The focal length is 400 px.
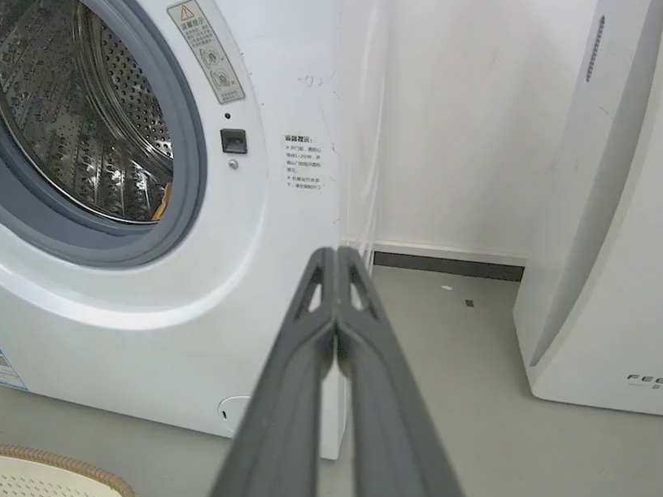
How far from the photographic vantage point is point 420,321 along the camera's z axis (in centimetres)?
86.3

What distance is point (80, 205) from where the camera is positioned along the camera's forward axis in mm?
553

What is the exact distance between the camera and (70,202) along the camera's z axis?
0.545m

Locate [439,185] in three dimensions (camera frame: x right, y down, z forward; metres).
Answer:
(0.233, -0.136, 0.867)

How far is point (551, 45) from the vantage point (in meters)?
0.677

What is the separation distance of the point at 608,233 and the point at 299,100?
41.8cm

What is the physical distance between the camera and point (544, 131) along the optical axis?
0.753m

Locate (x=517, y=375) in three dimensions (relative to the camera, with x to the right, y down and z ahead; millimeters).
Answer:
(337, 230, 733)

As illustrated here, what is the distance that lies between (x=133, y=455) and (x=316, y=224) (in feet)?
1.658

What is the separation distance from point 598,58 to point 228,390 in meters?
0.636

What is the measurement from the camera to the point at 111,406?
2.065 ft

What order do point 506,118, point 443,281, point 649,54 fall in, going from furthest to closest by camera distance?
point 443,281 > point 506,118 > point 649,54

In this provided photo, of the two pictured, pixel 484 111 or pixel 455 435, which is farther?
pixel 484 111

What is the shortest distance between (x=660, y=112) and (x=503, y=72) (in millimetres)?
372

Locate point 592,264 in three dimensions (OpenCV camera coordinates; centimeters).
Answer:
(35.5, 2.2, 54.5)

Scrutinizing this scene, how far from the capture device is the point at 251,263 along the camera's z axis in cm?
40.1

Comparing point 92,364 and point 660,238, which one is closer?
point 660,238

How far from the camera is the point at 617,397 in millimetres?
632

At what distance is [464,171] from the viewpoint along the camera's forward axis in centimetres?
83.5

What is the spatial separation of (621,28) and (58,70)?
0.736m

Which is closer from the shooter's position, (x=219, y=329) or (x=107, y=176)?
(x=219, y=329)

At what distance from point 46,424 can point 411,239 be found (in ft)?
2.600

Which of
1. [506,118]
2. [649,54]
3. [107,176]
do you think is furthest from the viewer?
[506,118]
